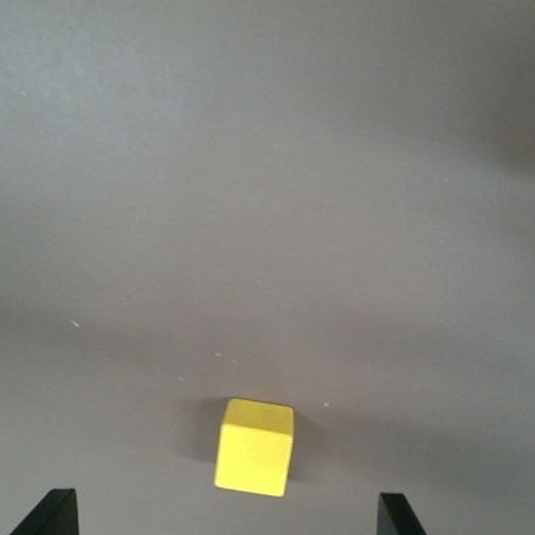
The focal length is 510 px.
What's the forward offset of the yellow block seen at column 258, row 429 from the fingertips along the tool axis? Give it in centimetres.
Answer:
18 centimetres.
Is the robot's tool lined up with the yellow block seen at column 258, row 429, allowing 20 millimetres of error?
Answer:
No.
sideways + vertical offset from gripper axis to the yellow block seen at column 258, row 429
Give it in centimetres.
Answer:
Right 1 centimetre; down 4 centimetres.
